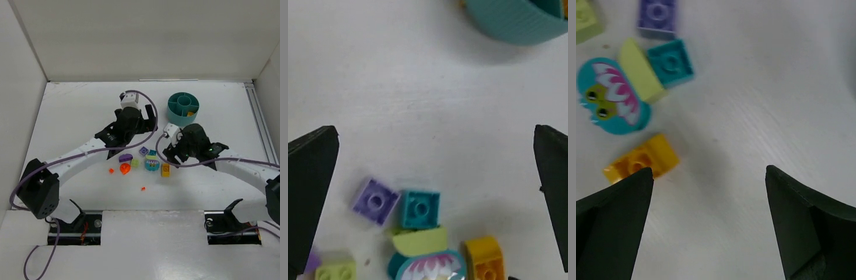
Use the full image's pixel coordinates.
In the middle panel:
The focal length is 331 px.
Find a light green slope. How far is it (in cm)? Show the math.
Pixel: (419, 239)
Endpoints: (393, 245), (447, 239)
Apparent size = √((447 − 393)² + (245 − 239)²) = 54 px
True size ≈ 4.7 cm
Distance from the camera = focal length × true size / apparent size = 331 × 4.7 / 54 = 28.8 cm
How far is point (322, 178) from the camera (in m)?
0.133
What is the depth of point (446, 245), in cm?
28.8
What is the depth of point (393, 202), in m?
0.287
